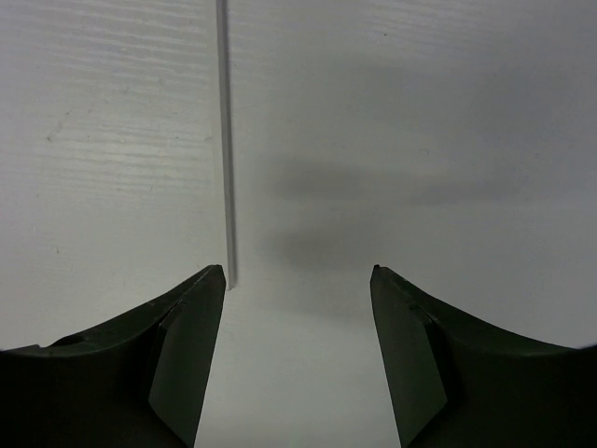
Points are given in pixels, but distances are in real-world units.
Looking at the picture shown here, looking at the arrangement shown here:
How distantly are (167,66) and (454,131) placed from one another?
0.120m

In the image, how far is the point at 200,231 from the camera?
0.621ft

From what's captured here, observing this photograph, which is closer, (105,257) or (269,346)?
(105,257)

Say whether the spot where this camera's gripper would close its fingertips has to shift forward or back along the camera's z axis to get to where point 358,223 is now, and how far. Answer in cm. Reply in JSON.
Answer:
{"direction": "forward", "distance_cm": 3.2}

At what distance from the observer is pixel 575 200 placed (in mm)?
167

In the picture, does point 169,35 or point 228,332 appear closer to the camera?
point 169,35

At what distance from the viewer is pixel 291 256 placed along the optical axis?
194 millimetres

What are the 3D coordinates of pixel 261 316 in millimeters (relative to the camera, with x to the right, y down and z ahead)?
(-20, 57, 222)

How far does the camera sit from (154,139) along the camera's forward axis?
163mm

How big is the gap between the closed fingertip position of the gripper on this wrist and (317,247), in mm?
44

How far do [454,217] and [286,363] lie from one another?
0.474 ft

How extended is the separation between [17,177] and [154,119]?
0.267ft

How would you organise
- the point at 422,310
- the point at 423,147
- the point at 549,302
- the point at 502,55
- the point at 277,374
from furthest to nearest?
the point at 277,374 > the point at 549,302 > the point at 423,147 > the point at 502,55 > the point at 422,310

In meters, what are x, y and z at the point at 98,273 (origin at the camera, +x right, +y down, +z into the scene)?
(-0.113, 0.029, 0.209)

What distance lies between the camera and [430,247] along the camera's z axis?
0.611 ft

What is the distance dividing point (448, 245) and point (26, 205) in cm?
21.6

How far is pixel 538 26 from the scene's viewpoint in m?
0.130

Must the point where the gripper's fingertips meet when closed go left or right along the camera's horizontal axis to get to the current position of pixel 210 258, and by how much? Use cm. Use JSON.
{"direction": "left", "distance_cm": 4.6}

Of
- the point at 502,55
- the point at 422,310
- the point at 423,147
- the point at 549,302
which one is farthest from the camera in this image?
the point at 549,302

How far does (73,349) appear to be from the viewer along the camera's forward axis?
0.065 meters

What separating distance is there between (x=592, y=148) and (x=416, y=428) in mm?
140

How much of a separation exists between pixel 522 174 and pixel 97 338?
0.172 m

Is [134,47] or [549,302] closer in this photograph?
[134,47]

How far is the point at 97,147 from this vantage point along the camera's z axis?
0.545ft

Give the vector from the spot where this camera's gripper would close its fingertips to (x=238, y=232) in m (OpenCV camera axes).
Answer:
(-0.029, -0.015, 0.039)

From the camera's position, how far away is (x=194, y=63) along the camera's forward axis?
0.144 meters

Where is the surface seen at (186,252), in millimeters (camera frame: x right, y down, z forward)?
(-59, 16, 197)
